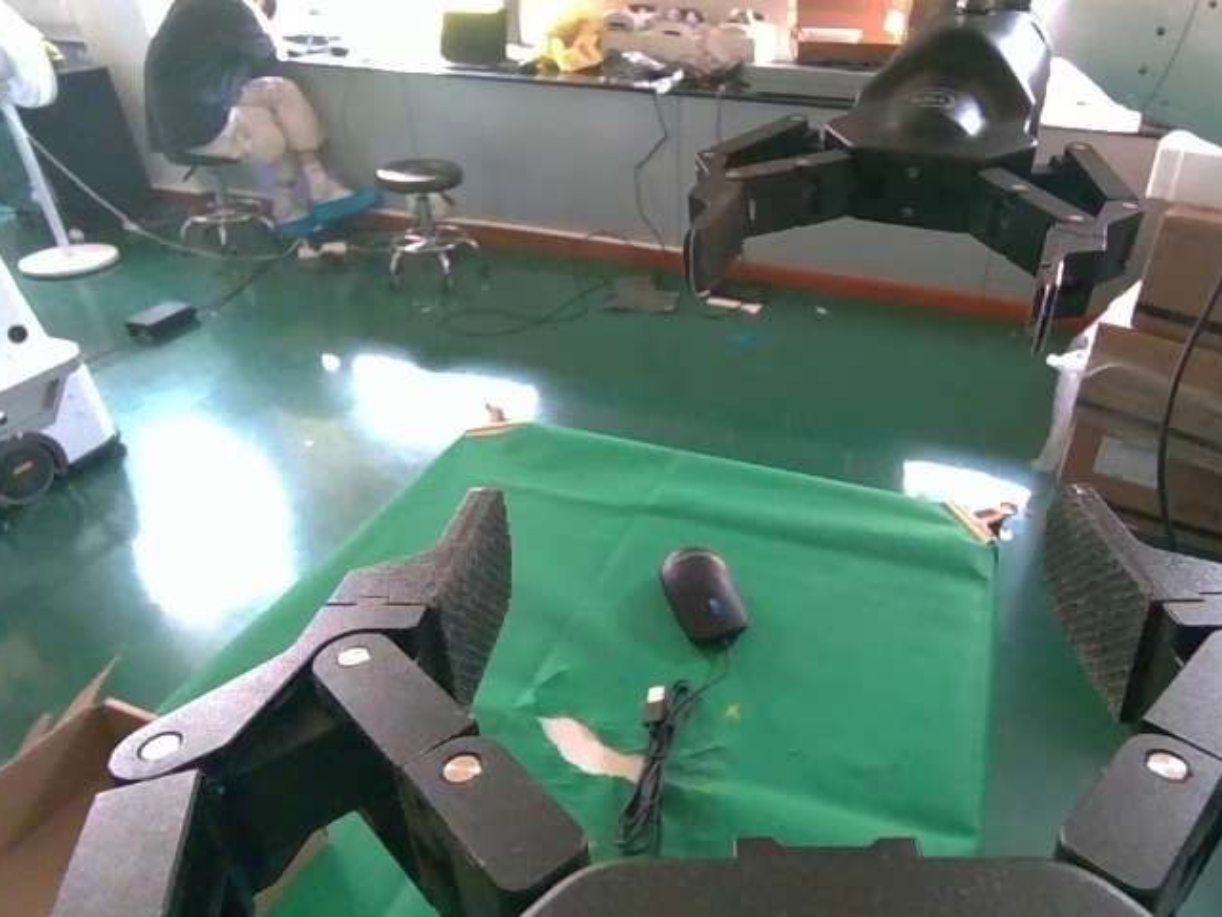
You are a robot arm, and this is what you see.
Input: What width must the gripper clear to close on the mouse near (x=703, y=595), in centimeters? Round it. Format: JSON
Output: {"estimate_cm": 6}
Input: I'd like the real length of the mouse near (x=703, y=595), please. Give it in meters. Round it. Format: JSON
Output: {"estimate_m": 0.09}
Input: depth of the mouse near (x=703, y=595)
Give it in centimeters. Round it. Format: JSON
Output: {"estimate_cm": 71}
